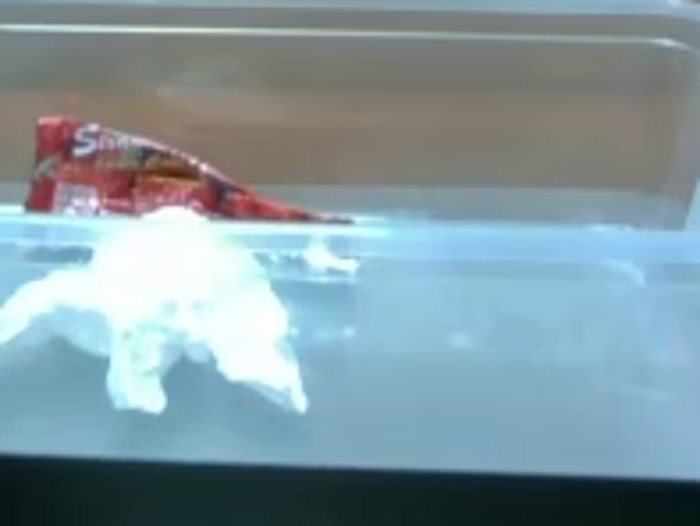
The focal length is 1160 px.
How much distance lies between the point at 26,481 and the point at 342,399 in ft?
0.291

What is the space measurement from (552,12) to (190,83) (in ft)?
0.475

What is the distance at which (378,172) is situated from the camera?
50.3 centimetres

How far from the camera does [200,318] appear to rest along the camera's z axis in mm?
313

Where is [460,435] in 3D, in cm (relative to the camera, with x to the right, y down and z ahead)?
(2.8, 4.6, 33.4)

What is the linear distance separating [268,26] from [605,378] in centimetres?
20.3

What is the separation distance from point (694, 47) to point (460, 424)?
0.196m

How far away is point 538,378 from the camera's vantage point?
32.4 cm

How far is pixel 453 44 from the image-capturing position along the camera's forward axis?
1.530 ft

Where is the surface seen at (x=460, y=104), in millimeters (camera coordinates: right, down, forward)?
(43, -66, 484)

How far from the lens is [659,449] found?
35.5cm

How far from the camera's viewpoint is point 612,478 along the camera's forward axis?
32.3cm

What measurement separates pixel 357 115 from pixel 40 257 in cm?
21.5

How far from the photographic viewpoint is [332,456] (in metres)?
0.339

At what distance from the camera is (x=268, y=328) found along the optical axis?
31.4 centimetres

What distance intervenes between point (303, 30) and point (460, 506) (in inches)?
8.42

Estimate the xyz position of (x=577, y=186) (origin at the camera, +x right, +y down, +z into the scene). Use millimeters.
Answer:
(92, -33, 506)

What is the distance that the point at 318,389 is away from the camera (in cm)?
32.6
